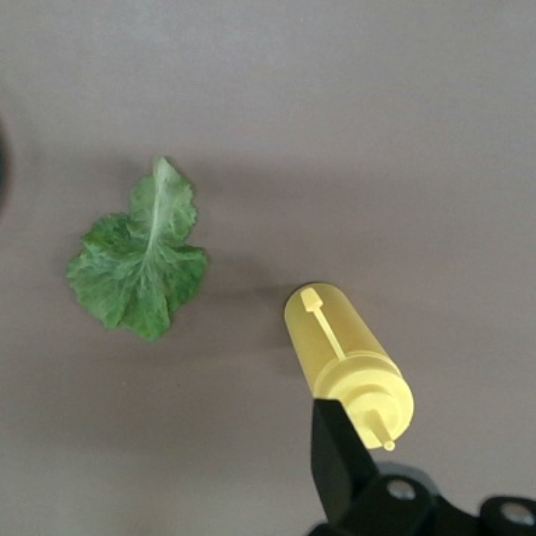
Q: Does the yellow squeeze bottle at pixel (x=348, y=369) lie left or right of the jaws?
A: right
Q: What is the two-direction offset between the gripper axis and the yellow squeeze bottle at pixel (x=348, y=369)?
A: 11.5 centimetres right; 6.6 centimetres down
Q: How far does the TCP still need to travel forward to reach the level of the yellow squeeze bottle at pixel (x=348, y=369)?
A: 18.9 centimetres
